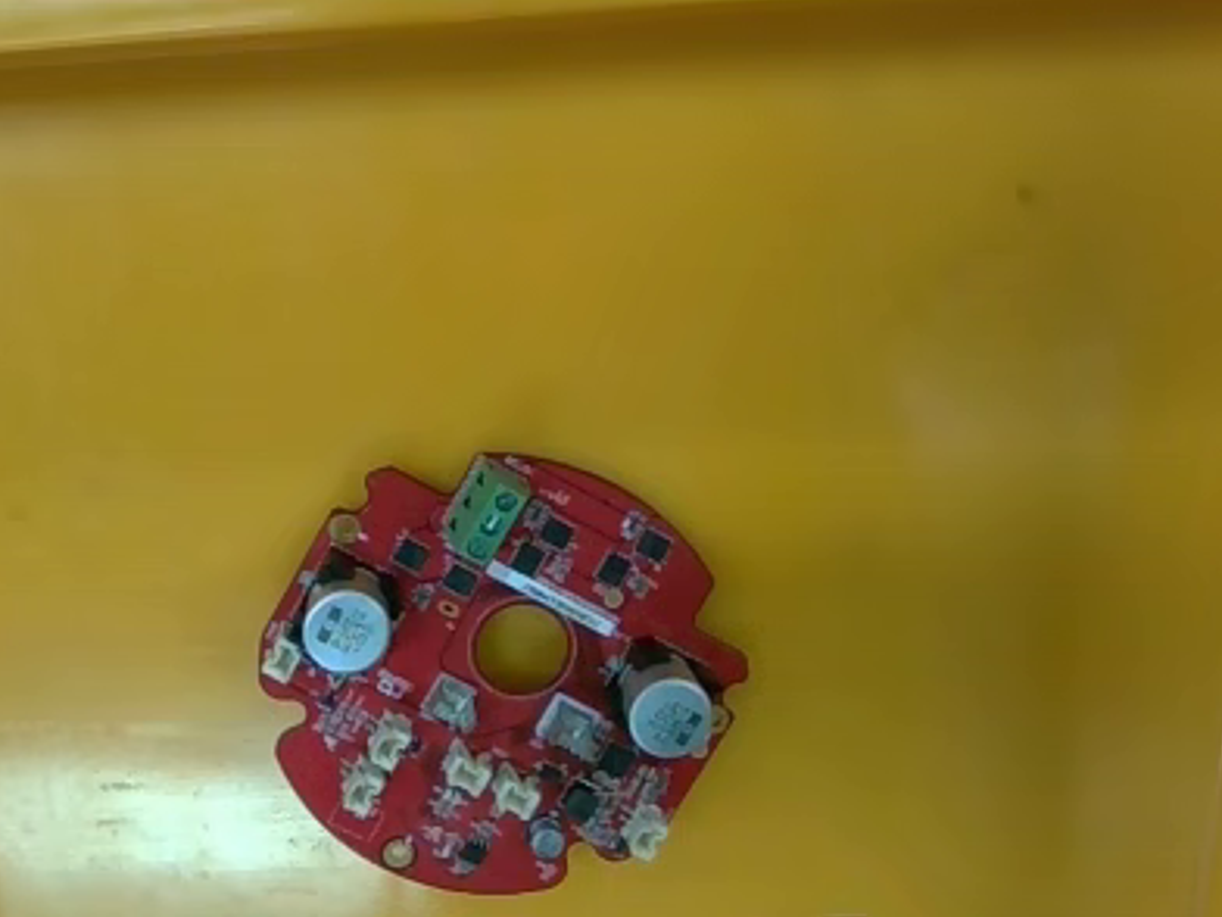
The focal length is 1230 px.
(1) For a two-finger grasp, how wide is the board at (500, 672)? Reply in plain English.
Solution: I'd put it at 9.0 centimeters.
